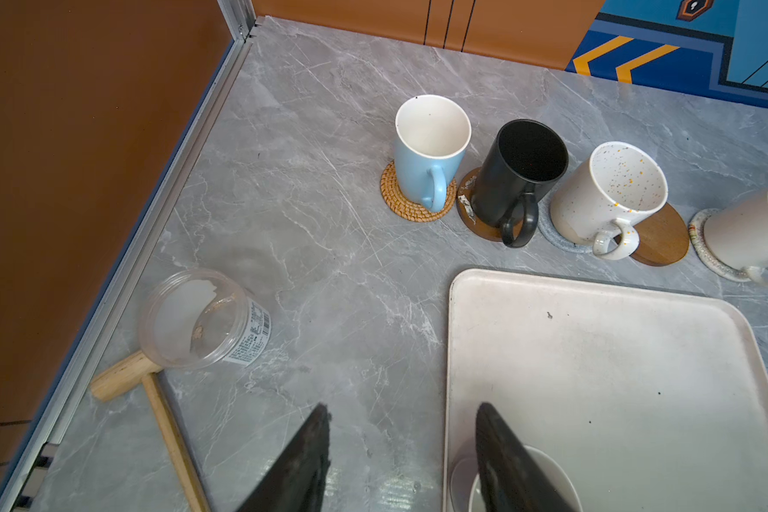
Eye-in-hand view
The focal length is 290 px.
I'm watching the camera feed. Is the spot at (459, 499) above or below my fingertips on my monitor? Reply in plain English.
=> In the image, the spot at (459, 499) is below the fingertips.
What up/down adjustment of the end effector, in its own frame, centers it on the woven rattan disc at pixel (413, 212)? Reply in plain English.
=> The TCP, moving up or down in the gripper frame to center on the woven rattan disc at pixel (413, 212), needs to go 4.0 centimeters down.
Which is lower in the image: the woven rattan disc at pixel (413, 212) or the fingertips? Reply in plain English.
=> In the image, the fingertips appear lower than the woven rattan disc at pixel (413, 212).
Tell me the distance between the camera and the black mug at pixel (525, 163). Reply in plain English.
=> Measured from the camera, the black mug at pixel (525, 163) is 37.4 centimeters away.
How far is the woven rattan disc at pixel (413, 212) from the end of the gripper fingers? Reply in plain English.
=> From the end effector fingertips to the woven rattan disc at pixel (413, 212) it is 31.6 centimeters.
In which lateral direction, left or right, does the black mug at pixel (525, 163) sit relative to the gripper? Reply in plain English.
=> The side of the gripper that the black mug at pixel (525, 163) is on is the right.
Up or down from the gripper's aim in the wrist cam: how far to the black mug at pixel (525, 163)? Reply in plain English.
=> In the gripper frame, the vertical correction needed to align with the black mug at pixel (525, 163) is 1.8 centimeters up.
